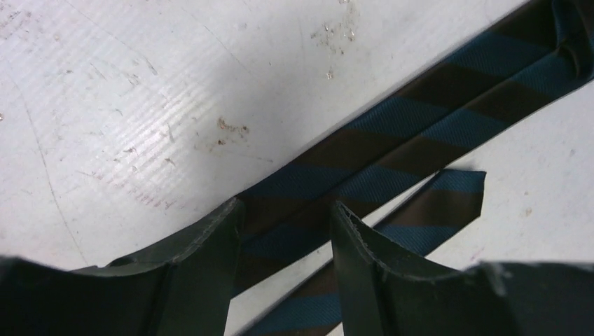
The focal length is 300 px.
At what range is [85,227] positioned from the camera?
14.2cm

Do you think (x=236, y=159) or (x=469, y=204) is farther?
(x=469, y=204)

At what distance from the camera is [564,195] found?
0.619 feet

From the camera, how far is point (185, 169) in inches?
5.67

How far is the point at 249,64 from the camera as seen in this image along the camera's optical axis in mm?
137

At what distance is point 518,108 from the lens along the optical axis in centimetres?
16.3

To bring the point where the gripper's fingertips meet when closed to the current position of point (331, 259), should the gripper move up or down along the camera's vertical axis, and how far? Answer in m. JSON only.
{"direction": "down", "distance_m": 0.032}

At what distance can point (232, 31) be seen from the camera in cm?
13.3

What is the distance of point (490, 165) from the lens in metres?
0.173

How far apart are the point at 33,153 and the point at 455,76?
201mm

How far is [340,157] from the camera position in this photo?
15.4cm

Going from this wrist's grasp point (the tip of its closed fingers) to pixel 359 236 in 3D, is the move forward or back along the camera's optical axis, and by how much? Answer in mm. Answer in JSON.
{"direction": "back", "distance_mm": 55}

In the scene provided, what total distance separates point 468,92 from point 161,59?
0.151 metres

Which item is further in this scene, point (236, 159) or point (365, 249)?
point (236, 159)

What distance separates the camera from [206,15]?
0.424ft

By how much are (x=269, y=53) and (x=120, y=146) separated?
80 mm

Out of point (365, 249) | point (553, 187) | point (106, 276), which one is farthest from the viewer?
point (553, 187)

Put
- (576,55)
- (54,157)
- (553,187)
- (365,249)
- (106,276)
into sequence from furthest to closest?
(553,187)
(576,55)
(54,157)
(365,249)
(106,276)

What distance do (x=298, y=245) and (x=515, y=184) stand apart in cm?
13.5

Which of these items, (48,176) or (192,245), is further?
(48,176)

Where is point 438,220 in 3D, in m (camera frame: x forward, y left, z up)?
(0.172, -0.082, -0.028)

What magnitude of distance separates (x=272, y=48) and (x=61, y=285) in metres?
0.123

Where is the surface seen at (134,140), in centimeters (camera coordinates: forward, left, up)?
(13.7, 7.3, 1.4)

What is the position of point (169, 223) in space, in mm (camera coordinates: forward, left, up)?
(149, 62, -26)

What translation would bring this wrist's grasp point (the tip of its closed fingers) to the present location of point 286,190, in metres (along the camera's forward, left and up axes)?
(0.005, -0.001, 0.007)

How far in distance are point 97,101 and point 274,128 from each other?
7.8 cm

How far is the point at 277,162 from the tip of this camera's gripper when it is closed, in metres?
0.022
